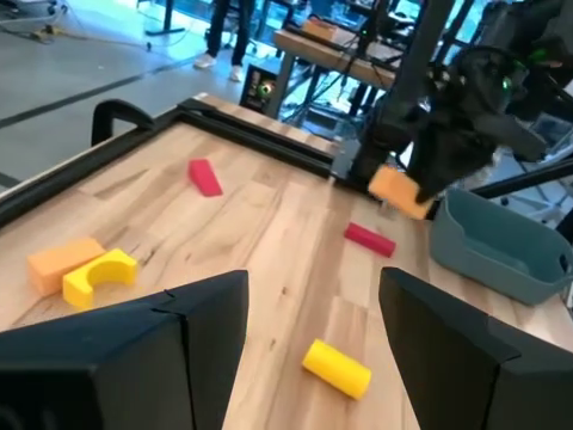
### Would a small pan to the right move the yellow block near column 112, row 268 closer to the edge of the picture?
yes

### To move the yellow block near column 112, row 268 away from the middle of the image, do I slide it left or right?
left

### If a gradient fades the image to black at its top edge, which of the yellow block near column 112, row 268 or the yellow cylinder near column 336, row 368 would be dimmed more?
the yellow block

### With y growing downward, would a filter keeping objects whose y is greater than the y of the yellow cylinder near column 336, row 368 keep the yellow block near column 112, row 268?
no

